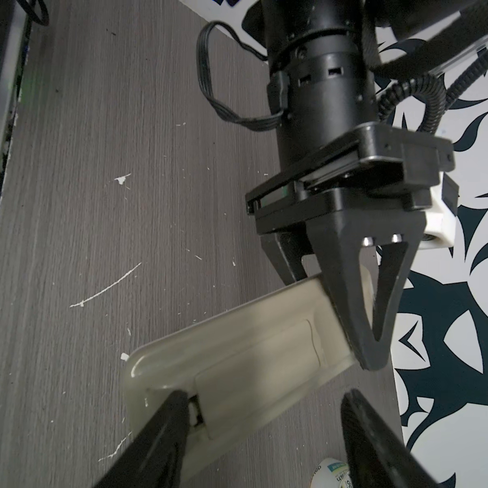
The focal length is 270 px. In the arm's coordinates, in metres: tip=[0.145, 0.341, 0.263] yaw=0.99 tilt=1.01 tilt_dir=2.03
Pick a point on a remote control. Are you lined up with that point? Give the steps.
Remote control: at (245, 359)
Spot straight below the gripper: (239, 398)
Error right in the picture ≈ 0.001 m
Error up in the picture ≈ 0.013 m
Picture right, in the arm's axes = (cos(yaw), sin(yaw)) = (cos(0.99), sin(0.99)) = (0.549, 0.836)
Picture up, in the arm's axes = (-sin(yaw), cos(yaw)) = (-0.836, 0.549)
Move = error right * picture right + error up * picture up = 0.001 * (0.549, 0.836) + 0.013 * (-0.836, 0.549) = (-0.010, 0.008) m
New position = tip + move = (0.145, 0.341) + (-0.010, 0.008) = (0.135, 0.349) m
Length of the move = sqrt((-0.010)^2 + 0.008^2) = 0.013 m
Lined up (within 0.02 m)? 0.013 < 0.02, so yes
